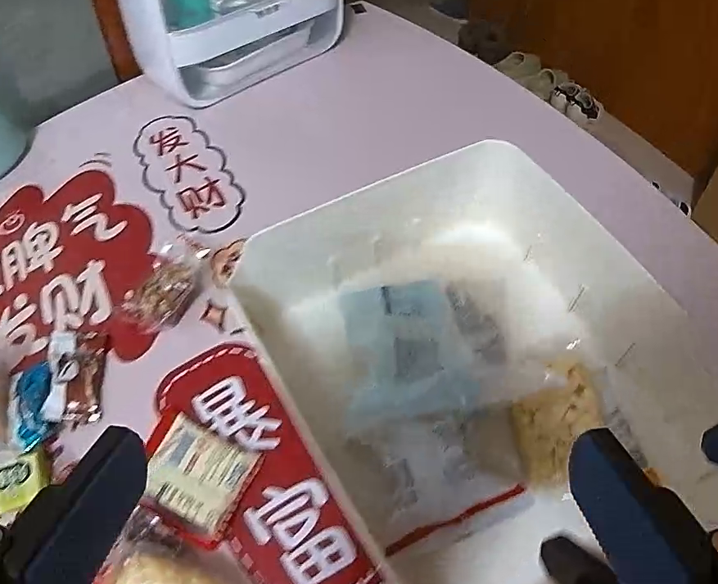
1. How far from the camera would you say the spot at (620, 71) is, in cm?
160.5
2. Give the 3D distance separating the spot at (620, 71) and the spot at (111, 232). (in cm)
186.7
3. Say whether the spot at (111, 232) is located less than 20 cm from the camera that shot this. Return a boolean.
false
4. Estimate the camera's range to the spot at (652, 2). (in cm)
132.3
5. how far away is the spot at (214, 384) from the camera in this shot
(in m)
0.363
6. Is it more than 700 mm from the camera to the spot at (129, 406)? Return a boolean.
false
